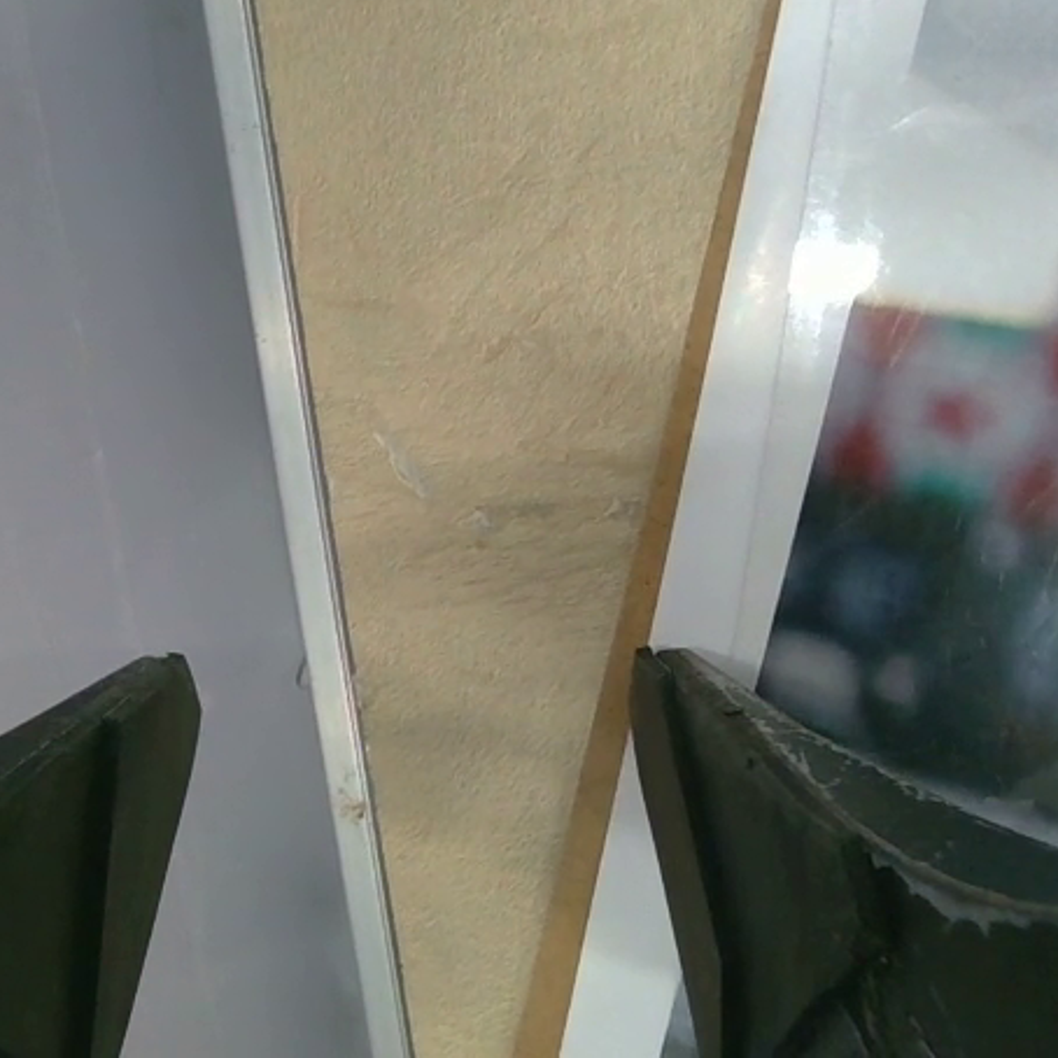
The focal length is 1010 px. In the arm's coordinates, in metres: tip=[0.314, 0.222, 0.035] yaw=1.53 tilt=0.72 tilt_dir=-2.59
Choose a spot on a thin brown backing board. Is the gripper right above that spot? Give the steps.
Thin brown backing board: pixel (555, 965)
Spot straight below the gripper: (487, 625)
Offset right in the picture ≈ 0.014 m
Offset up in the picture ≈ -0.063 m
Picture right, in the arm's axes = (cos(yaw), sin(yaw)) = (cos(1.53), sin(1.53)) = (0.041, 0.999)
Picture up, in the arm's axes = (-sin(yaw), cos(yaw)) = (-0.999, 0.041)
Move = offset right * picture right + offset up * picture up = 0.014 * (0.041, 0.999) + (-0.063) * (-0.999, 0.041) = (0.064, 0.011) m
Target = tip + move = (0.314, 0.222) + (0.064, 0.011) = (0.378, 0.233) m
Distance to move = sqrt(0.064^2 + 0.011^2) = 0.065 m
Lined up (within 0.02 m)? 0.065 >= 0.02, so no
